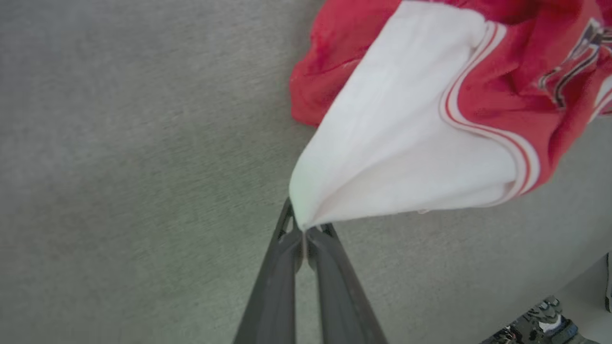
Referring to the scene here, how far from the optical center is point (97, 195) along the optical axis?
0.143m

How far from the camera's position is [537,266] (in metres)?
0.219

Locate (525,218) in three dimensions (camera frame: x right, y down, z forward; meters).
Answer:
(0.208, 0.049, 0.211)

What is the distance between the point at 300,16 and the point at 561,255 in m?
0.344

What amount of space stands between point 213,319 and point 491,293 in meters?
0.237

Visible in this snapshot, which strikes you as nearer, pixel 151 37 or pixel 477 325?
pixel 151 37

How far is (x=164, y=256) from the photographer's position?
0.148 meters

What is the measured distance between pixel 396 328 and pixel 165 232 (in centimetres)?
19.1

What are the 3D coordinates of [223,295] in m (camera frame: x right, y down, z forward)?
(-0.054, 0.087, 0.156)

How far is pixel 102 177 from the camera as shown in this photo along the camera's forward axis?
14.4cm

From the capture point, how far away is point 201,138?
156 millimetres

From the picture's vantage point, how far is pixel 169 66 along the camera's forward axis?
156 mm

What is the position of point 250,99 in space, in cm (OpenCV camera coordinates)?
(-3.7, -4.6, 16.3)

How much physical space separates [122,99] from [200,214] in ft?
0.299

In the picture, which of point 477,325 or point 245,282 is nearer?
point 245,282

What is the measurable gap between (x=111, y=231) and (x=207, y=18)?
15.6cm

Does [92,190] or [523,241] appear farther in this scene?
[523,241]

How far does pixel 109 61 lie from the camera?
0.150m

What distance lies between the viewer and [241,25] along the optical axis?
0.166 metres

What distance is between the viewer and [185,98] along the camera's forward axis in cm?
15.6
